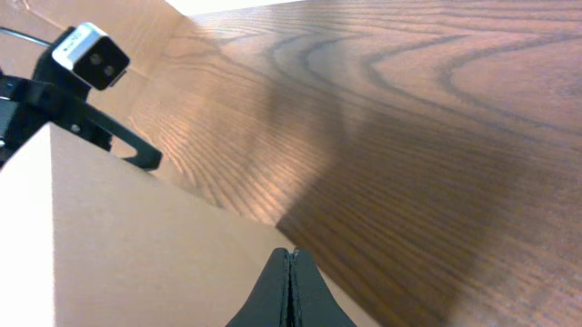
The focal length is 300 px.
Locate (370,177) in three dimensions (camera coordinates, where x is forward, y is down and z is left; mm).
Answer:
(285, 15, -79)

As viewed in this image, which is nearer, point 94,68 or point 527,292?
point 527,292

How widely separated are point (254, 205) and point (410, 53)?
0.251 m

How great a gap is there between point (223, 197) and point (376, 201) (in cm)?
23.4

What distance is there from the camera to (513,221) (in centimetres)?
20.2

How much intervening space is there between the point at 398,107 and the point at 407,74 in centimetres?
3.8

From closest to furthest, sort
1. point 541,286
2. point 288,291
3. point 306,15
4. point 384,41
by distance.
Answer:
point 288,291 < point 541,286 < point 384,41 < point 306,15

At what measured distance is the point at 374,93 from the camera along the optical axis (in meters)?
0.315

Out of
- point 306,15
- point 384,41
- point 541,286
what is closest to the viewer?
point 541,286

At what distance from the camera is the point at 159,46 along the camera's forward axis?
85.4cm

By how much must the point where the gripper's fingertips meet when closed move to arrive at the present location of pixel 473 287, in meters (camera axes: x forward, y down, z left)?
(0.109, 0.053, -0.129)

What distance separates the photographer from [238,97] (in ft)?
1.614

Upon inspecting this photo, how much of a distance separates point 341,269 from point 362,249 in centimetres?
2.8

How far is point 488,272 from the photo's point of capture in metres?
0.201

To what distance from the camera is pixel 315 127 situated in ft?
1.163

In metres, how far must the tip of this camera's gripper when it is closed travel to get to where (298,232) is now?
0.228

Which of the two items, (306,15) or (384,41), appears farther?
(306,15)

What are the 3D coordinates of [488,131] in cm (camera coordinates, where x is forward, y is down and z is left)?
(23.1, -2.5, -15.8)

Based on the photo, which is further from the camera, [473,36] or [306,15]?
[306,15]

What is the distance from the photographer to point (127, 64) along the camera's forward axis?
0.885 feet

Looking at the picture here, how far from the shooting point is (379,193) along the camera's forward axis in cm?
27.3

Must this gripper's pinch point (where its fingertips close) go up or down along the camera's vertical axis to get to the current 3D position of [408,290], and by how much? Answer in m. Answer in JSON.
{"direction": "down", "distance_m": 0.066}

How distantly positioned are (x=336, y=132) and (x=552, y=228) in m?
0.200

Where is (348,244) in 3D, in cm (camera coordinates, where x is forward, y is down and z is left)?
(27.5, 7.7, -5.6)

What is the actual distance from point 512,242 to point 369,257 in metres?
0.105

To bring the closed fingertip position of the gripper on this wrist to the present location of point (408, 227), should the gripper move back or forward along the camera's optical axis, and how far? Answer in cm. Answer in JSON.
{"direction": "forward", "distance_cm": 15.1}

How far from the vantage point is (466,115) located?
0.806 ft
